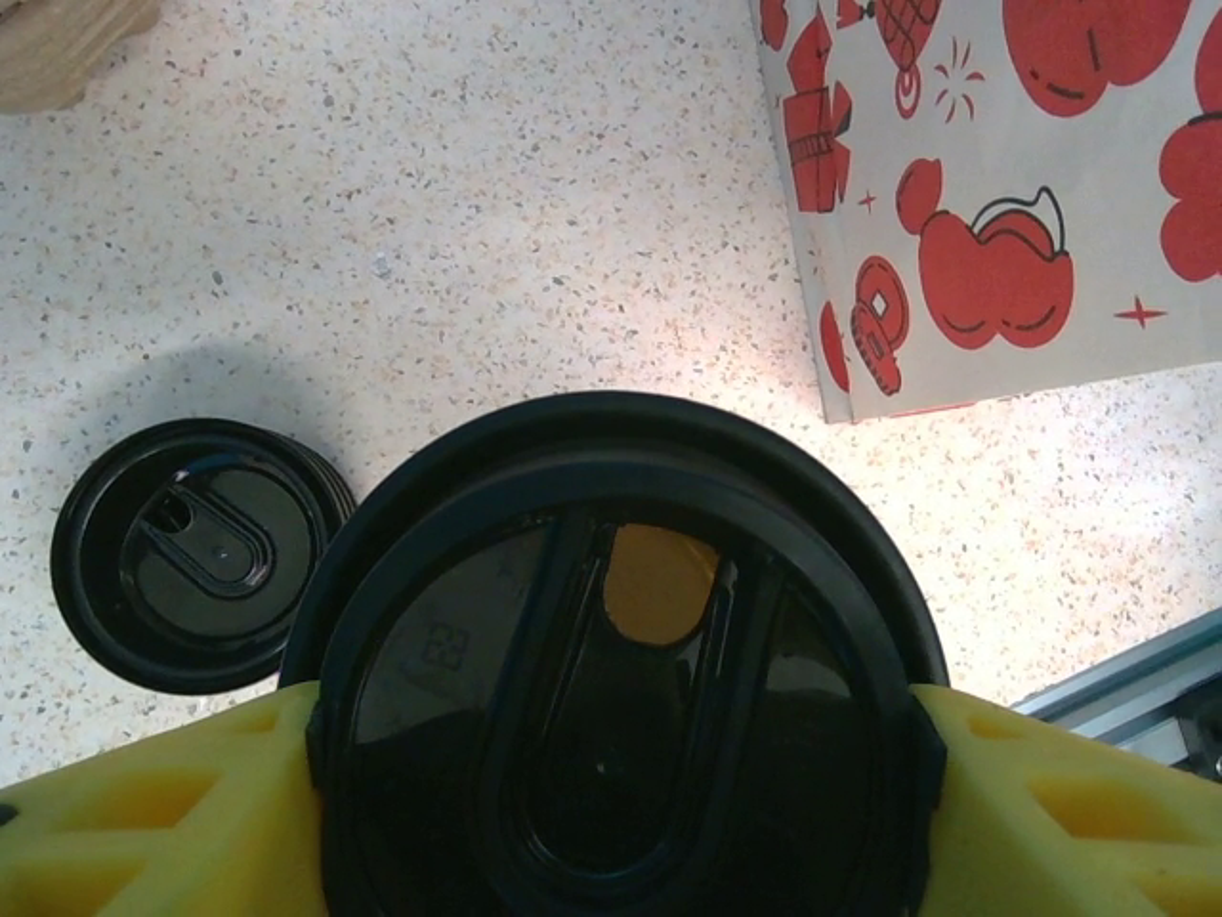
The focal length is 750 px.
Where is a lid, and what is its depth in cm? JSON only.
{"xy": [193, 533], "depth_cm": 25.3}
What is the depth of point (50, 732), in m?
0.281
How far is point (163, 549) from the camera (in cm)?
25.1
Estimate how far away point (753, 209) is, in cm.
33.4
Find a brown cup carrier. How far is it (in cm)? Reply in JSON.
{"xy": [52, 39], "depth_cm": 22.9}
